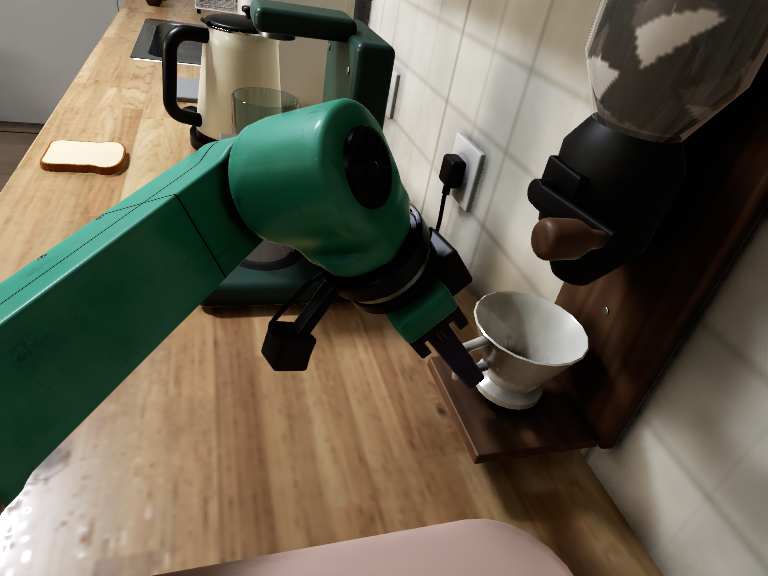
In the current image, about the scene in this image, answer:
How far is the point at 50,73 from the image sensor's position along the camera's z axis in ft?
9.78

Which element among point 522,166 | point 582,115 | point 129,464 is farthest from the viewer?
point 522,166

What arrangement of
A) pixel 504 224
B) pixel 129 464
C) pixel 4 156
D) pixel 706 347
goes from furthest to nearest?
1. pixel 4 156
2. pixel 504 224
3. pixel 129 464
4. pixel 706 347

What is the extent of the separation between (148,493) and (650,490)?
408 millimetres

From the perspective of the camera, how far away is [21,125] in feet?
10.08

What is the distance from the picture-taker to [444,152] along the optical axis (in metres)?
0.81

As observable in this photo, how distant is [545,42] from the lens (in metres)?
0.56

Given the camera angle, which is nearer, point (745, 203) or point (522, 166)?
point (745, 203)

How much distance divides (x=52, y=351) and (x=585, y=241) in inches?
9.99

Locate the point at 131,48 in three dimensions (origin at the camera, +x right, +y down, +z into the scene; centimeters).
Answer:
(-69.5, -65.9, 144.9)

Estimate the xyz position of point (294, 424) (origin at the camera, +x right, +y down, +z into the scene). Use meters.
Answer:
(-0.084, 0.127, 0.491)

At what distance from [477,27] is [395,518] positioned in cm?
60.9

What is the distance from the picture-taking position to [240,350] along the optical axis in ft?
1.83

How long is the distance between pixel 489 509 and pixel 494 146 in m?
0.43

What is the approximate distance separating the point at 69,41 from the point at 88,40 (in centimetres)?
9.7

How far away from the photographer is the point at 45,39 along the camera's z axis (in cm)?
288.3

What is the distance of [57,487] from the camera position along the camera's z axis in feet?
1.33

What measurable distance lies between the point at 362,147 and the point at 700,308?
28.8cm

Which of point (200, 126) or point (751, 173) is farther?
point (200, 126)

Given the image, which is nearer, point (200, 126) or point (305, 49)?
point (200, 126)

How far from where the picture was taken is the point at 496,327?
0.49 meters

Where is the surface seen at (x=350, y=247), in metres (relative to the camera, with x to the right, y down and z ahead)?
(-0.018, -0.022, 0.282)

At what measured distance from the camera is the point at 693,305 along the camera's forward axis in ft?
1.25
